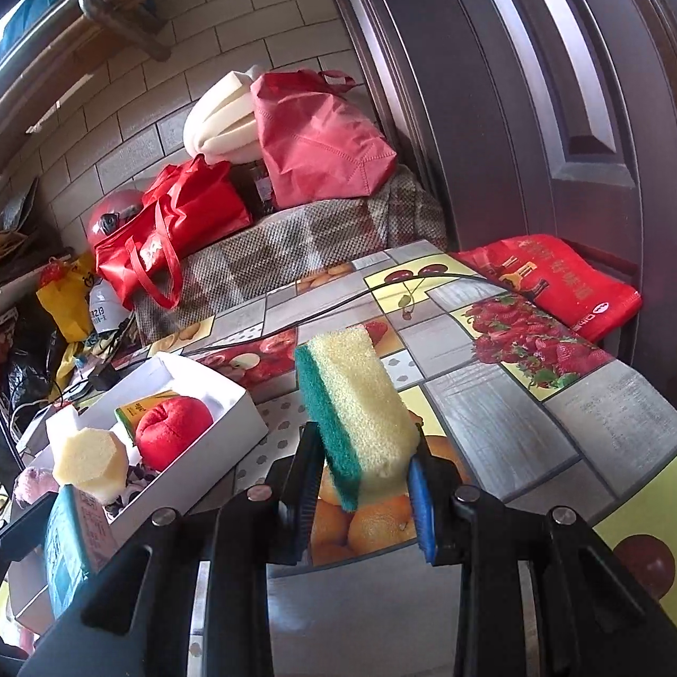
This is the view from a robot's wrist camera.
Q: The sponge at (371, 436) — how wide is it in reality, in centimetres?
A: 2.9 centimetres.
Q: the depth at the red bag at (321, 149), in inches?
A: 20.9 inches.
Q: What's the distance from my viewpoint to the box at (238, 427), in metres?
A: 0.224 metres.
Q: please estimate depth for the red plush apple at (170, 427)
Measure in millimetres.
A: 209 millimetres.
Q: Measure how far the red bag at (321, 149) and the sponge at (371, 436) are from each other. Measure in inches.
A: 23.5 inches.
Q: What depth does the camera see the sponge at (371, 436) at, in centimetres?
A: 9.7 centimetres.
